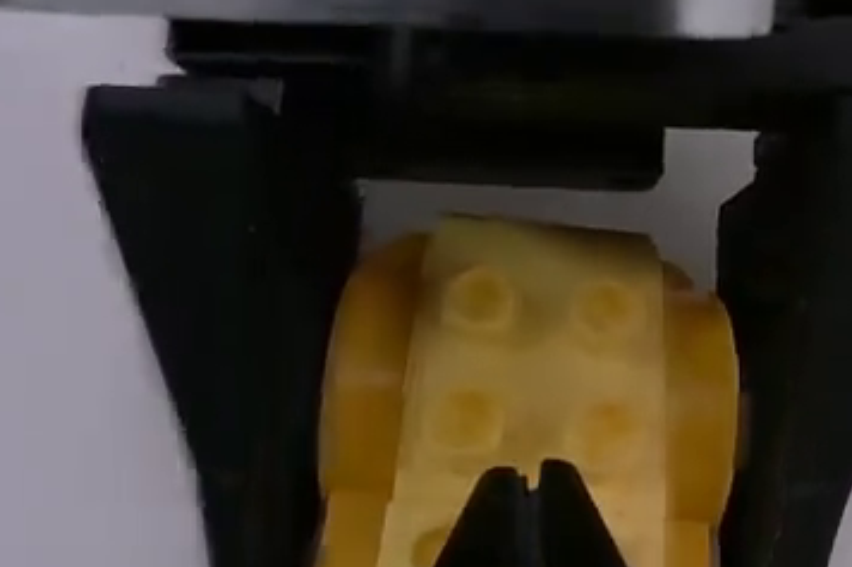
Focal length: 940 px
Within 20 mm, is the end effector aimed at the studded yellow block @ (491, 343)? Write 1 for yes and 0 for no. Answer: 1
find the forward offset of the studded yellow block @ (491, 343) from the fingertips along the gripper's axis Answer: About 18 mm
